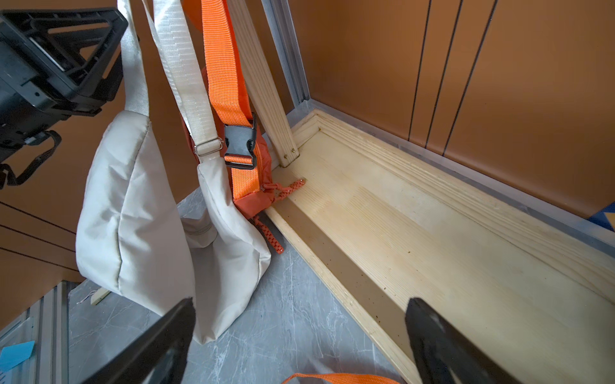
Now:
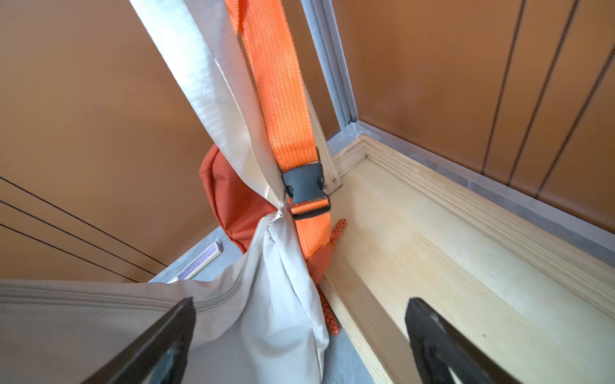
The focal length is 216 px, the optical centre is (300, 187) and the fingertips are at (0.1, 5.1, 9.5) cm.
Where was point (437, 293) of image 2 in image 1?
[377, 229]
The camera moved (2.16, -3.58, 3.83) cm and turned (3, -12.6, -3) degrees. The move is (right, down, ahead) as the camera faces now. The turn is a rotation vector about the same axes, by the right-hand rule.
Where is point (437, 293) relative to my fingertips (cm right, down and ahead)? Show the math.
In image 1: (377, 229)
Lens distortion: small, but non-square pixels can throw off triangulation
Estimated depth ~ 27.4 cm
Right of the camera ~ 17.4 cm
Down from the camera ~ 12.6 cm
From the fingertips = (right, down, depth) - fingertips = (17.4, 12.6, 27.4) - (0.1, 5.1, 9.5) = (17.3, 7.5, 17.9) cm
Between the fingers? no
